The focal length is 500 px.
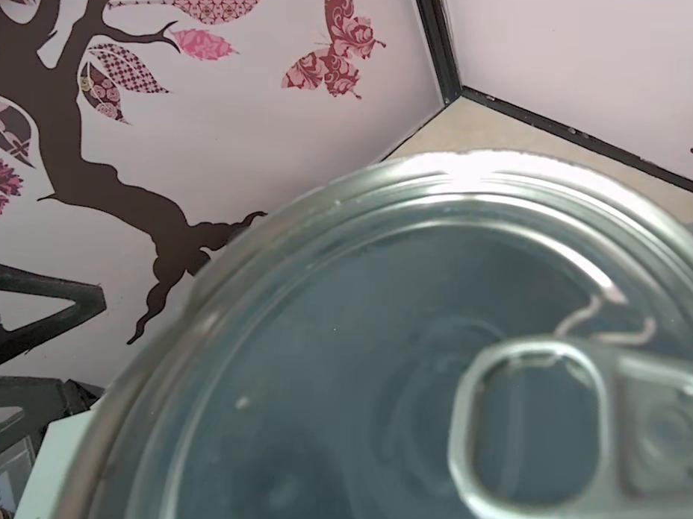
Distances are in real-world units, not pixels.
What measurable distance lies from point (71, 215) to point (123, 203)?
5.6cm

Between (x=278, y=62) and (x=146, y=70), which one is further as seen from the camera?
(x=278, y=62)

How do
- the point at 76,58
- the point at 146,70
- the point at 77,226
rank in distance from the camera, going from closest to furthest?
the point at 76,58
the point at 146,70
the point at 77,226

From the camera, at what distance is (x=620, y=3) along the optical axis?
1.769 ft

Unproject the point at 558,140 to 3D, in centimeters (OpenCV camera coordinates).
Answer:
(32.5, -17.1, 71.1)

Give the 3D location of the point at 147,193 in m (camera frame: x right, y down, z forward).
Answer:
(-0.253, -0.087, 0.745)

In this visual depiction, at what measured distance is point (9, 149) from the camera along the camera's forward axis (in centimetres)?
64.5

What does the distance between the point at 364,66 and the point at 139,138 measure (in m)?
0.340

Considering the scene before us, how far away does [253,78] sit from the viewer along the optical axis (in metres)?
0.740

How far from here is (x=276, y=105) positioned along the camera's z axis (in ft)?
2.549

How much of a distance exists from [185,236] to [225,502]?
28.58 inches

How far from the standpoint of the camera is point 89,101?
2.159ft

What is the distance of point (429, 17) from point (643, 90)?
38.7 cm

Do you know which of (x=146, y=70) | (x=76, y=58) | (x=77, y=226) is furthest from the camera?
(x=77, y=226)

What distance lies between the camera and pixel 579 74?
2.163 ft

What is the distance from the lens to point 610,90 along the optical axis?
0.631m

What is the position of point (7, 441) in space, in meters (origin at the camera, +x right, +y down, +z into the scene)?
(-0.147, 0.075, 0.278)

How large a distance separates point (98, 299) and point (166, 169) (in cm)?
41.1

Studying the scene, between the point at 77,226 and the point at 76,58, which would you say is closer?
the point at 76,58

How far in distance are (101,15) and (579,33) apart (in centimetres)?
58.4

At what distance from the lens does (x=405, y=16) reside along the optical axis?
0.814 metres

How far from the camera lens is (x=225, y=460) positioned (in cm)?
11.6
